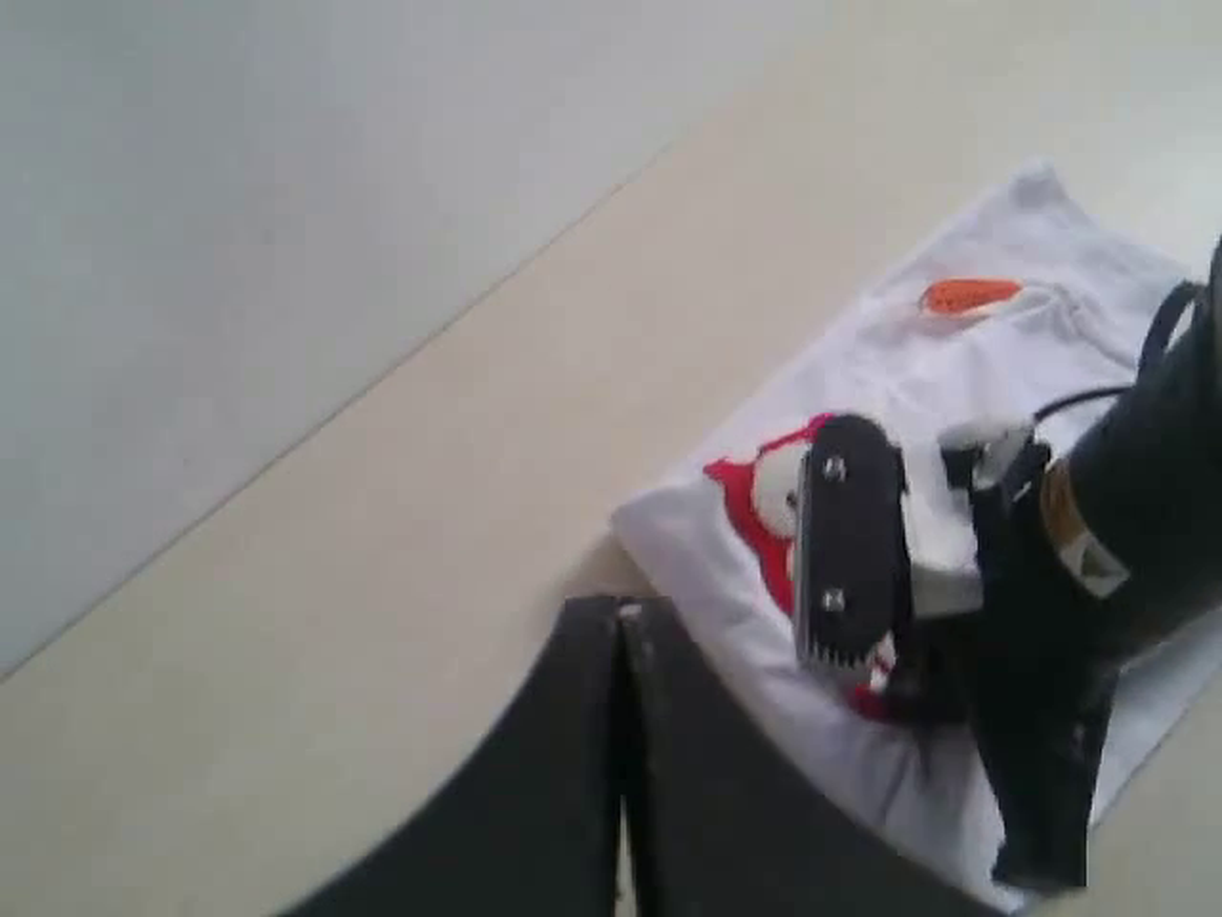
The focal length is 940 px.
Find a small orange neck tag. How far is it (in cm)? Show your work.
Pixel: (970, 297)
Edge pixels: (923, 297), (1012, 297)
Apparent span = 1012 − 923 = 89 px
True span ≈ 4.7 cm
Depth = focal length × true span / apparent span = 940 × 4.7 / 89 = 49.6 cm
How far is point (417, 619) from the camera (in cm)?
45.7
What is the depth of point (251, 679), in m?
0.45
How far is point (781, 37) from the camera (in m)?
0.66
